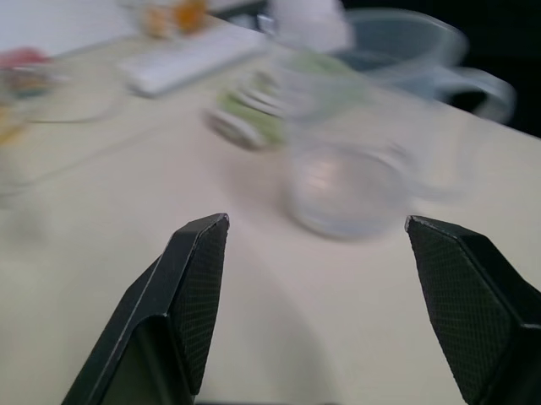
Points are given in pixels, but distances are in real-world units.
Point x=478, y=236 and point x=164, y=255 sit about 6.9 centimetres from each other.
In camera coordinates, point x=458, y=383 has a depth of 7.1 centimetres.
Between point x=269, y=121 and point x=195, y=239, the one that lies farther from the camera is point x=269, y=121.
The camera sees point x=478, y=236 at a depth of 7.4 centimetres.
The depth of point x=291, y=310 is 17.7 centimetres.
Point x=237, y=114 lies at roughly 30.8 centimetres from the camera.
